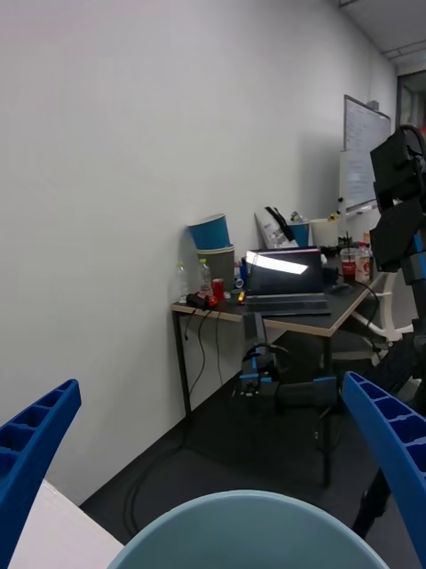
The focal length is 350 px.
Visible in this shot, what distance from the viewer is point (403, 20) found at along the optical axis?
3751mm

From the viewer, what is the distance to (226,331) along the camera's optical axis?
6.744ft

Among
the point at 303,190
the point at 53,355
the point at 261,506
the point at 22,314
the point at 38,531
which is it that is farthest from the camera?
the point at 303,190

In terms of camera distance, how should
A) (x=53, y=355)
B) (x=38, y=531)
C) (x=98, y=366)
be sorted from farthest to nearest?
(x=98, y=366) > (x=53, y=355) > (x=38, y=531)

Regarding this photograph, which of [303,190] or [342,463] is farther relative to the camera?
[303,190]

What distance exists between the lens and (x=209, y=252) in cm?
172.7

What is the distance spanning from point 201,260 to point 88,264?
0.593 m

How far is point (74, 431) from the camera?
1.332m

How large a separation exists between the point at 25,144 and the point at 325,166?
2715 millimetres

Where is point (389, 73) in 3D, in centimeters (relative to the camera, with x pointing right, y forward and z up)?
(253.4, 484.5, 301.0)

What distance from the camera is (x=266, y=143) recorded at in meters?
2.307

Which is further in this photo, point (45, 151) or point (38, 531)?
point (45, 151)

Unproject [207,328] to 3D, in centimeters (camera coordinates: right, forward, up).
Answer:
(-1.1, 191.8, -22.6)

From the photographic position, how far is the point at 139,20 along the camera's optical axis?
4.682 ft

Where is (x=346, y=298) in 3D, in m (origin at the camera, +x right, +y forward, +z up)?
(0.625, 1.584, -0.050)

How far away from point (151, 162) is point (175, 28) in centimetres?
64.6

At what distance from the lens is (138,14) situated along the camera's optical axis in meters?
1.417

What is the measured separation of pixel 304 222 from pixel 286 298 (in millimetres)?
1107

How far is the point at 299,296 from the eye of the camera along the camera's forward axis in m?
1.607

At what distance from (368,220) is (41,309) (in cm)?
362.0

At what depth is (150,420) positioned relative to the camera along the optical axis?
165.9 cm

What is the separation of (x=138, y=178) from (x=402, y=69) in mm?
5701

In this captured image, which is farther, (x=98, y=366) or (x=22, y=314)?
(x=98, y=366)
